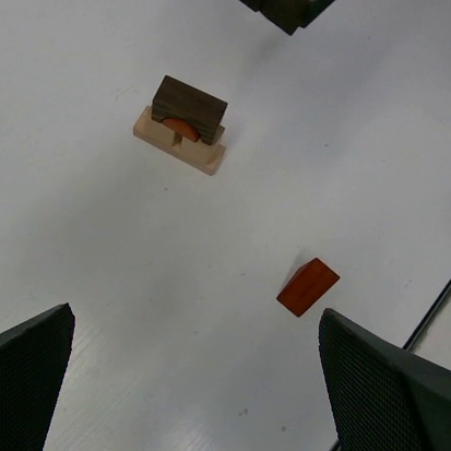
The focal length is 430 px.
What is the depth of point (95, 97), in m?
0.43
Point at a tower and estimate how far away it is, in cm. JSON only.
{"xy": [181, 122], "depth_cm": 37.3}
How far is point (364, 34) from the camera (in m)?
0.51
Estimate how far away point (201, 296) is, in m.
0.41
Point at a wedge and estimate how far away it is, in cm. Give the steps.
Pixel: (307, 286)
Edge pixels: (285, 307), (327, 265)
Apparent size = √((327 - 285)² + (307 - 265)²) = 59 px
True size ≈ 5.8 cm
Distance from the camera = focal length · true size / apparent size = 430 · 5.8 / 59 = 42.3 cm
